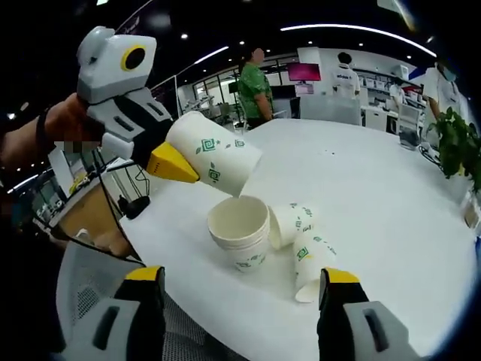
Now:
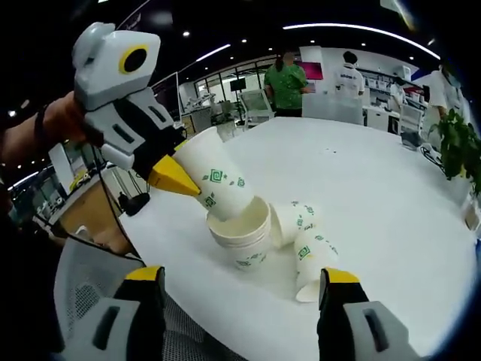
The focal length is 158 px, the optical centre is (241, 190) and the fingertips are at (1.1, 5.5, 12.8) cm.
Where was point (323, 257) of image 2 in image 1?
[322, 258]
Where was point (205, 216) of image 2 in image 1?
[205, 218]
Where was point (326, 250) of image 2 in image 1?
[324, 251]
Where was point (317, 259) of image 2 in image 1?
[316, 260]
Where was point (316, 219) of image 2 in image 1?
[315, 220]
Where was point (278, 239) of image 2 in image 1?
[277, 240]
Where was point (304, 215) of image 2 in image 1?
[302, 217]
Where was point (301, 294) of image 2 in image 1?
[300, 294]
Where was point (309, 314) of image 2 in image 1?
[308, 314]
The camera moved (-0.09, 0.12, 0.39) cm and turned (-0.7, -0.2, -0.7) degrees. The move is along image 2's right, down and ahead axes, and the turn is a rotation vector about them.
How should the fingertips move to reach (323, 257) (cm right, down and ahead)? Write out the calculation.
In image 1: (322, 258)
Lens distortion: too large to triangulate
Depth: about 15.0 cm
Right of the camera: about 9.3 cm
Down from the camera: about 7.5 cm
Offset = (right, down, depth) - fingertips = (9.3, 7.5, 15.0) - (1.1, 5.5, 12.8) = (8.2, 2.0, 2.2) cm
If I closed now, would that point be between the fingertips? no
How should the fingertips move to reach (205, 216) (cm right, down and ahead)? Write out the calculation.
In image 1: (205, 218)
Lens distortion: small
Corrected for the turn = (205, 218) rotated by (0.7, 0.2, 0.7) degrees = (205, 216)
Shift in x = 205 - 205 = 0 px, too small to triangulate
Depth: about 34.2 cm
Right of the camera = (x - centre x) * depth / focal length = (205 - 241) * 34.2 / 158 = -7.8 cm
Down from the camera = (y - centre y) * depth / focal length = (216 - 190) * 34.2 / 158 = 5.6 cm
Offset = (right, down, depth) - fingertips = (-7.8, 5.6, 34.2) - (1.1, 5.5, 12.8) = (-8.9, 0.1, 21.4) cm
If I closed now, would that point be between the fingertips? no
